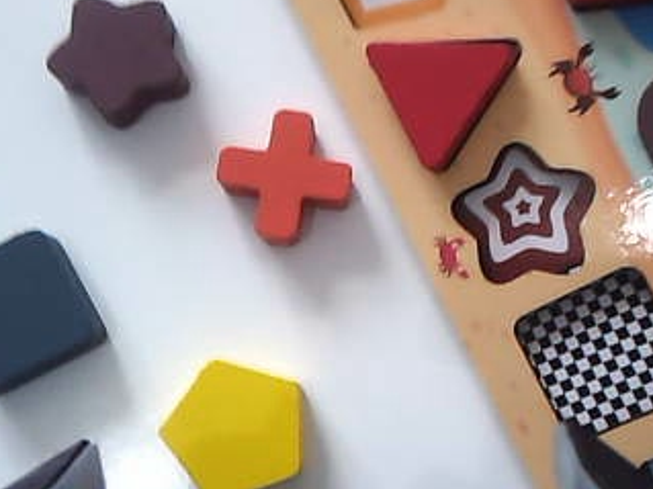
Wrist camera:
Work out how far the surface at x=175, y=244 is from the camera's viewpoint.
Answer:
9.9in
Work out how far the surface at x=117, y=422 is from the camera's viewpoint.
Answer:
9.5in
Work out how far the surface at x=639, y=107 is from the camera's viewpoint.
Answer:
9.1in
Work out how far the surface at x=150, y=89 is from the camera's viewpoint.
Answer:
9.8in
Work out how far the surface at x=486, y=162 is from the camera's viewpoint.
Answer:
9.4in
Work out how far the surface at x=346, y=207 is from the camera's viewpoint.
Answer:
9.7in
